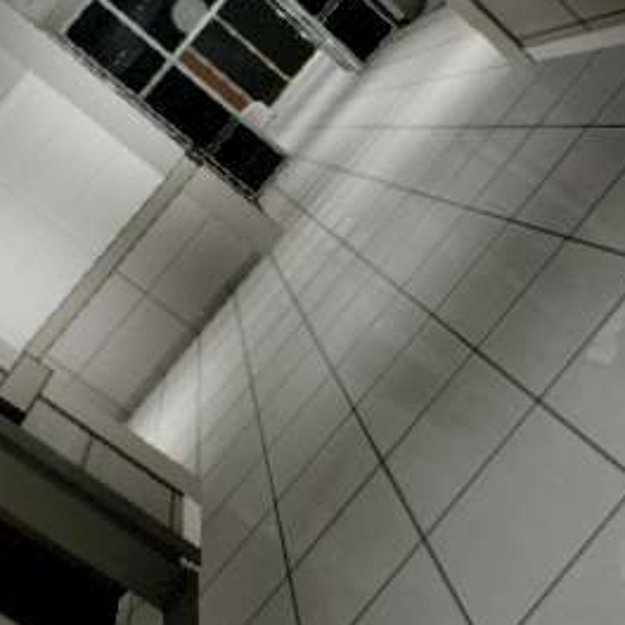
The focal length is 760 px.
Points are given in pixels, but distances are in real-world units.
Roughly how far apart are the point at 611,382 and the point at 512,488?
14.7 inches

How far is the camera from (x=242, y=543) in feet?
10.5

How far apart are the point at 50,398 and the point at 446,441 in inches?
83.7

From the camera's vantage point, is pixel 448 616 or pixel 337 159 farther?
pixel 337 159

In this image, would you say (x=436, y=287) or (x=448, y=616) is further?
(x=436, y=287)

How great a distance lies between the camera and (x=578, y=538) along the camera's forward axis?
1704 millimetres

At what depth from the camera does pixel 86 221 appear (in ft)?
22.3

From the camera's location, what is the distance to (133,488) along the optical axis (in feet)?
11.9

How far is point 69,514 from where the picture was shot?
3.21 m

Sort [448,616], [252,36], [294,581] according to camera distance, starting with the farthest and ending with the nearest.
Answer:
[252,36] > [294,581] > [448,616]

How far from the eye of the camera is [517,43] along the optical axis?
4.10m

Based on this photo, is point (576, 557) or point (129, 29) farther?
point (129, 29)

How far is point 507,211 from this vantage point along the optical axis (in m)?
3.13

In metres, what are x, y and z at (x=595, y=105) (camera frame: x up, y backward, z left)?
(0.88, -3.08, -1.20)

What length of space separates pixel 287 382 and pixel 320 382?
449 millimetres

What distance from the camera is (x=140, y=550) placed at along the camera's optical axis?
10.8ft

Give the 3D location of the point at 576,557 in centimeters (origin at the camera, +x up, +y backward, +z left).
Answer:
(-52, -168, -57)

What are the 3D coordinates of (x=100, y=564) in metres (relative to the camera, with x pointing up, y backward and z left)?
(-1.02, -3.28, 0.87)

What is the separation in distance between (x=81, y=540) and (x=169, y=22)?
790 centimetres

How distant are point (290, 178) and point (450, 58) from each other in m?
3.37

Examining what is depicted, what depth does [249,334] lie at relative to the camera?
549 cm

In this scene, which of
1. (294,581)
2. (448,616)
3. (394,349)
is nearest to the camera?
(448,616)

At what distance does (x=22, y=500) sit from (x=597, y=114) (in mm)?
2800
